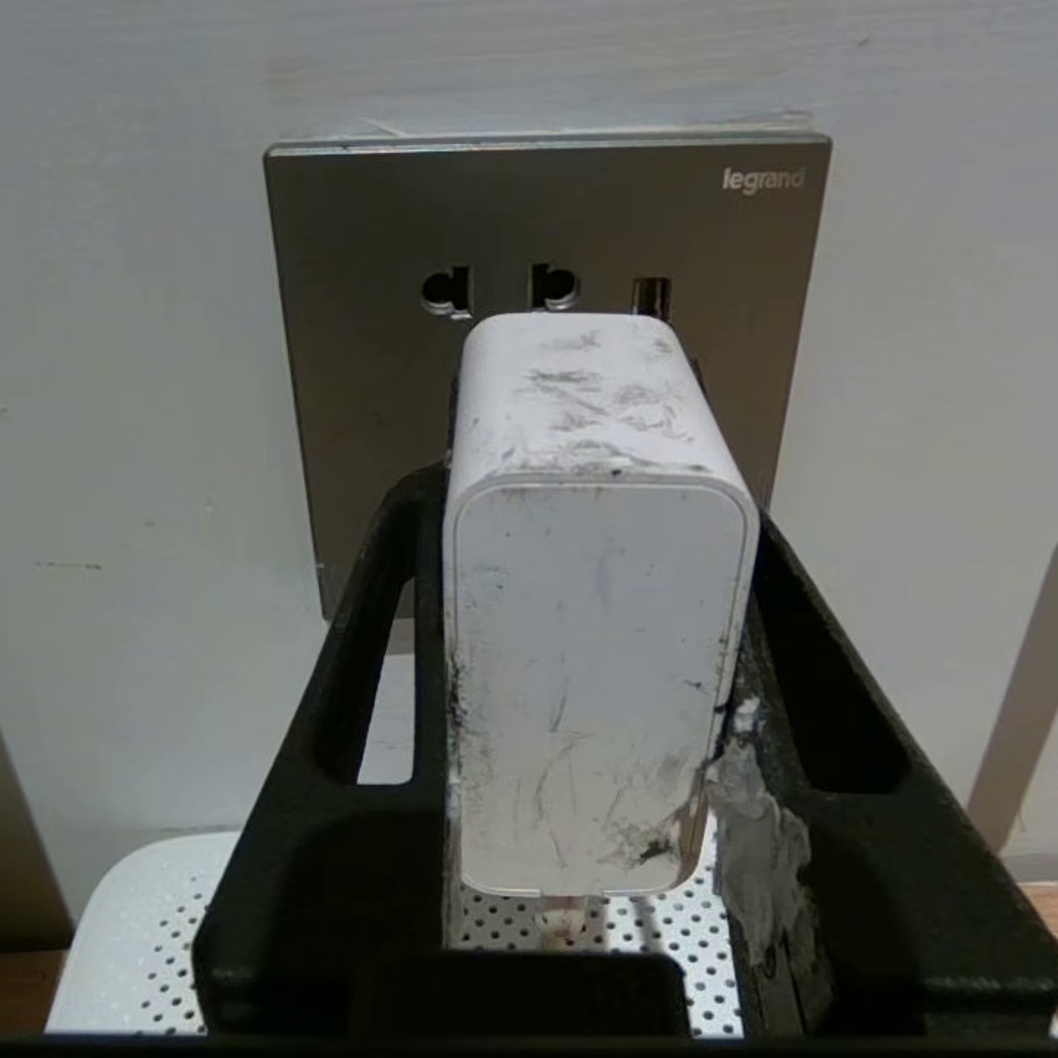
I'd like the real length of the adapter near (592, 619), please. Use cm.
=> close to 7 cm
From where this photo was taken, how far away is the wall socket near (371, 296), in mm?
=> Close to 156 mm.
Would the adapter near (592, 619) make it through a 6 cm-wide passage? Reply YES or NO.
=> YES
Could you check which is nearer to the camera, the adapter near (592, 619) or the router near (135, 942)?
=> the adapter
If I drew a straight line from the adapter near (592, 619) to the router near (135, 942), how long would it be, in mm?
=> I'd say 165 mm.
